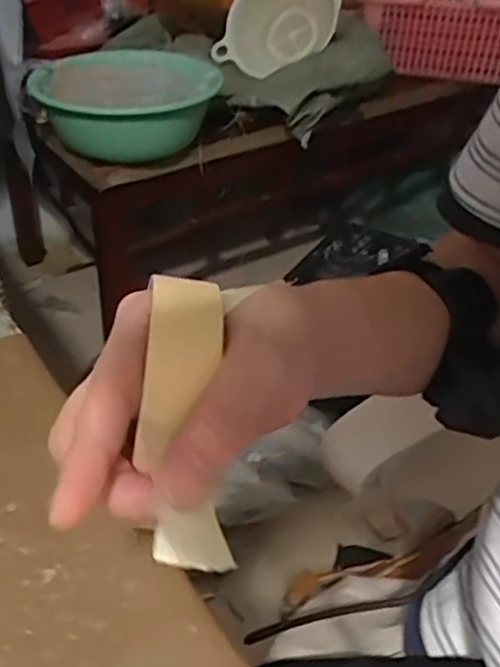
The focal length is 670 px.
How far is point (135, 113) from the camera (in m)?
1.093
